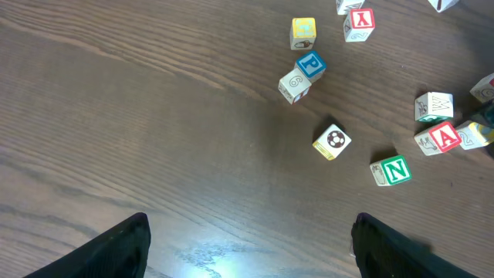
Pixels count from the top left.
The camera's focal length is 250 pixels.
Is the yellow-topped cube near (302, 32) more than 6.4 cm wide, edge to edge? no
Is the blue-lettered cube near (311, 65) more than 2.2 cm wide, edge to edge? yes
Compute the norm of the vector from the blue-lettered cube near (311, 65) to the yellow-topped cube near (302, 32). Use cm. approximately 5.0 cm
Tell me the distance from the viewpoint to the yellow-topped cube near (302, 32). Use cm. approximately 33.4 cm
